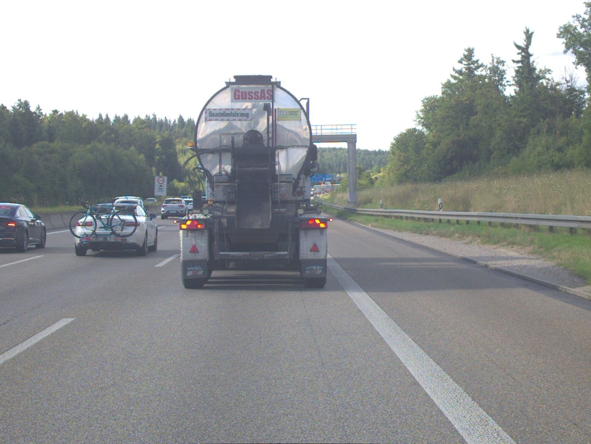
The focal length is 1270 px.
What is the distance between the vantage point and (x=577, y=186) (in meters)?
50.9

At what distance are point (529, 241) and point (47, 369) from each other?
84.2 ft

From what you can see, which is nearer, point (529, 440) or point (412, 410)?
point (529, 440)

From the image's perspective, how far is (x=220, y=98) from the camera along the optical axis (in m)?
21.1

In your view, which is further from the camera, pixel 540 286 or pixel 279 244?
pixel 540 286

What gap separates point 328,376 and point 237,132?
1065 centimetres

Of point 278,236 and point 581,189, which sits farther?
point 581,189

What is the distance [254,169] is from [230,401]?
38.2 ft

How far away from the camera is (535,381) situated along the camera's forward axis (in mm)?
10680

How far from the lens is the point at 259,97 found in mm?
21197

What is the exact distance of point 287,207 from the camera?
20.7 m

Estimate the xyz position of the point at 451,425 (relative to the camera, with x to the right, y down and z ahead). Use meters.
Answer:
(1.06, 1.37, 8.62)

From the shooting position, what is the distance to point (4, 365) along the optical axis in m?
11.6

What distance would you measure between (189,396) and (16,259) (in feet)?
71.9

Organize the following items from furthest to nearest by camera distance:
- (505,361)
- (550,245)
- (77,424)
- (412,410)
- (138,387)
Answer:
(550,245)
(505,361)
(138,387)
(412,410)
(77,424)

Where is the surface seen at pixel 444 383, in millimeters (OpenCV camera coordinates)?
(1240, 1331, 10574)

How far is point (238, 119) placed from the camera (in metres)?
21.3

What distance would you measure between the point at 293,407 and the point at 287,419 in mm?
579

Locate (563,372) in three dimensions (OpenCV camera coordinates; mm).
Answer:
(2374, 1321, 11241)

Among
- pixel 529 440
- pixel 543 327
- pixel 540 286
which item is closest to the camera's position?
pixel 529 440

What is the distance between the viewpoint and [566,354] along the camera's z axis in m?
12.5

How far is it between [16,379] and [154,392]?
1.38 meters

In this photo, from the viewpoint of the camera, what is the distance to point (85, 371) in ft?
36.7
